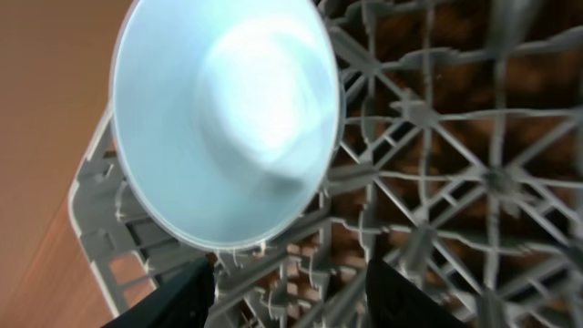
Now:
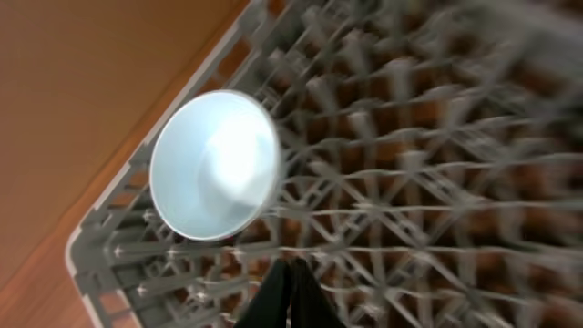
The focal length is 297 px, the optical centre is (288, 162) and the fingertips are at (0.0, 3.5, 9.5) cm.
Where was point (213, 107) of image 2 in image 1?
out of view
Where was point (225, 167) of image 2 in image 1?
[244, 104]
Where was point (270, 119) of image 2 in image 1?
[319, 18]
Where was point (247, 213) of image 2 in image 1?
[289, 194]
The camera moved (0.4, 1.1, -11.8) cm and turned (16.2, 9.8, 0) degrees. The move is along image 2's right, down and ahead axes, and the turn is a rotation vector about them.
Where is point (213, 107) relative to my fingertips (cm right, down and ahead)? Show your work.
Same point in image 1: out of view, so can't triangulate
Estimated depth ≈ 25.0 cm
Right of the camera = (x - centre x) × depth / focal length = (213 - 288) × 25.0 / 297 = -6.3 cm
Down from the camera = (y - centre y) × depth / focal length = (107 - 162) × 25.0 / 297 = -4.6 cm
Offset = (right, down, depth) - fingertips = (-6.3, -4.6, 25.0) - (0.0, 3.5, 9.5) = (-6.3, -8.1, 15.5) cm
Is that point where the fingertips would close? no
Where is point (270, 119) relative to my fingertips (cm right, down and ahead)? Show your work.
Same point in image 1: (319, 18)
Lens distortion: small
Without the rotation = (319, 18) rotated by (-16.2, -9.8, 0) degrees = (267, 112)
Parallax in y = 112 - 119 = -7 px, too small to triangulate
Estimated depth ≈ 21.8 cm
Right of the camera = (x - centre x) × depth / focal length = (270 - 288) × 21.8 / 297 = -1.3 cm
Down from the camera = (y - centre y) × depth / focal length = (119 - 162) × 21.8 / 297 = -3.2 cm
Offset = (right, down, depth) - fingertips = (-1.3, -3.2, 21.8) - (0.0, 3.5, 9.5) = (-1.3, -6.7, 12.3) cm
Is that point where the fingertips would close? no
